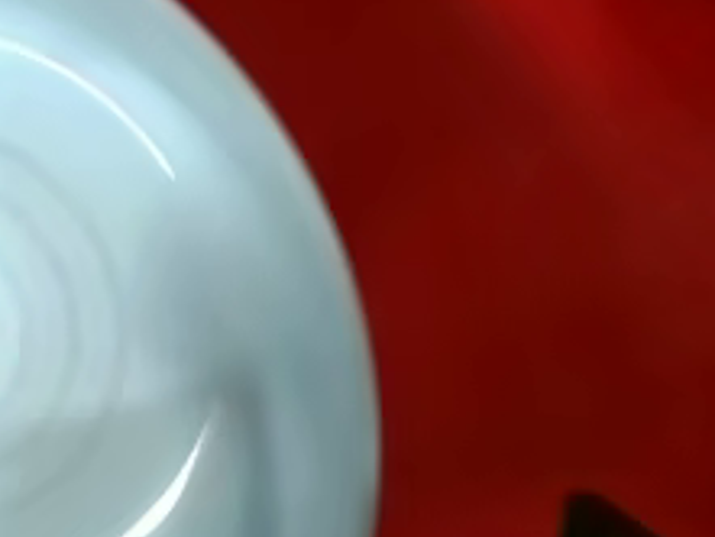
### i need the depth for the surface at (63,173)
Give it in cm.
roughly 14.4 cm

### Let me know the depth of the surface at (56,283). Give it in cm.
roughly 14.9 cm

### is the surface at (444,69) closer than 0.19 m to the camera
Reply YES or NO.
YES

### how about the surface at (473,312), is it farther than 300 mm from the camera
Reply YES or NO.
NO

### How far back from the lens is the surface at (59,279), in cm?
roughly 14.9 cm

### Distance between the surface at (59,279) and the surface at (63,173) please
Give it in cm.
roughly 1.6 cm

